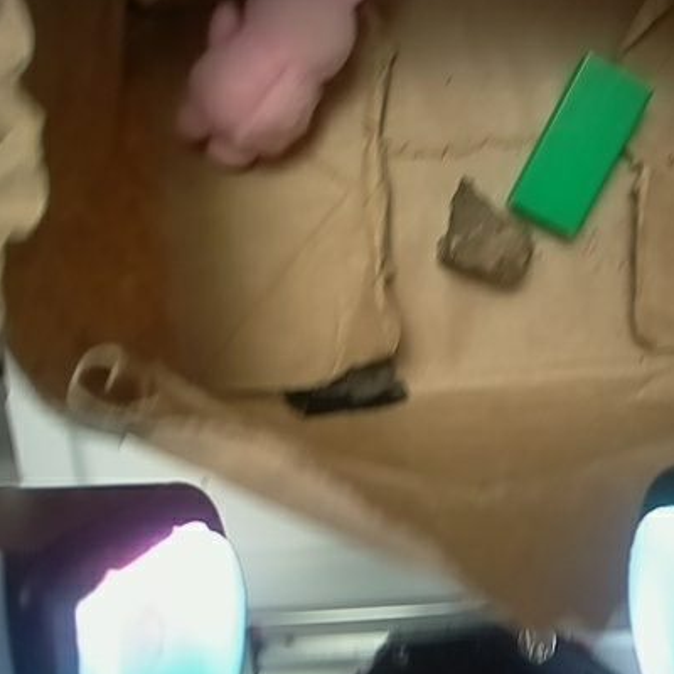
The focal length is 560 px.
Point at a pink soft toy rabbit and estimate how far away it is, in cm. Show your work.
Position in the image: (278, 46)
Opposite edges: (234, 1), (346, 59)
Span in pixels = √((346 − 234)² + (59 − 1)²) = 126 px
Physical span ≈ 4.3 cm
Depth = focal length × physical span / span in pixels = 560 × 4.3 / 126 = 19.1 cm
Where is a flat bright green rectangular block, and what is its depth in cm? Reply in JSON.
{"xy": [580, 142], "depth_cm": 20.6}
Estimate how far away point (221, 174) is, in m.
0.224
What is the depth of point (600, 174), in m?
0.207
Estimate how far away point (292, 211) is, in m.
0.225
